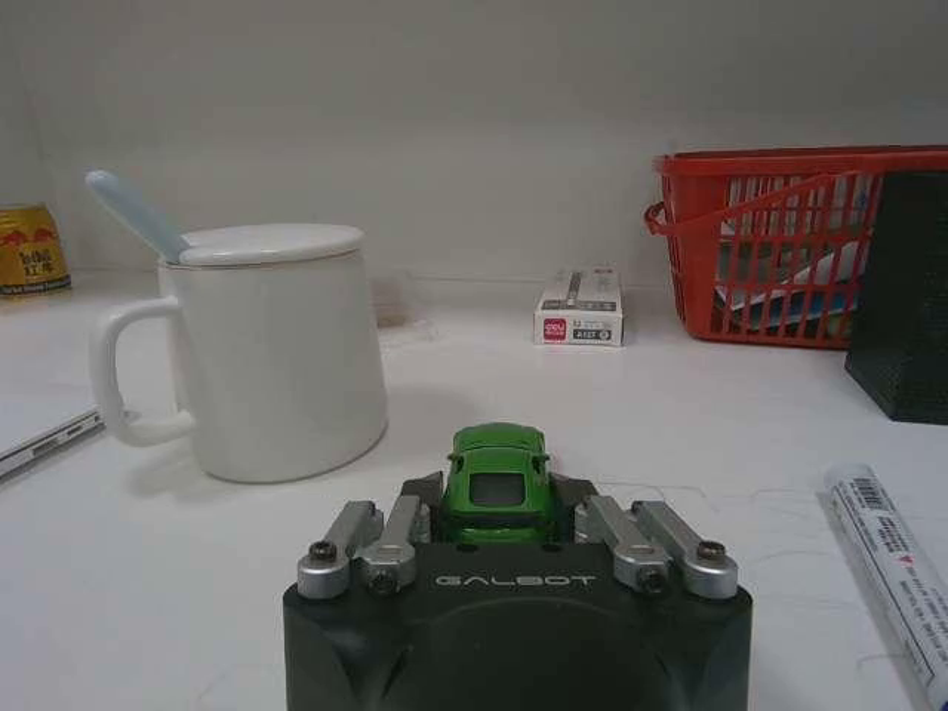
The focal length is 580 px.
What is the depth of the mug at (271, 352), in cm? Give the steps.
Physical span ≈ 11.1 cm
Opposite edges: (91, 371), (378, 342)
Span in the image = √((378 - 91)² + (371 - 342)²) = 288 px
Depth = focal length · physical span / span in the image = 580 · 11.1 / 288 = 22.4 cm
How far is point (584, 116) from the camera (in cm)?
50.5
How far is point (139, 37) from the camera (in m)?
0.60
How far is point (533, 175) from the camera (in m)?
0.54
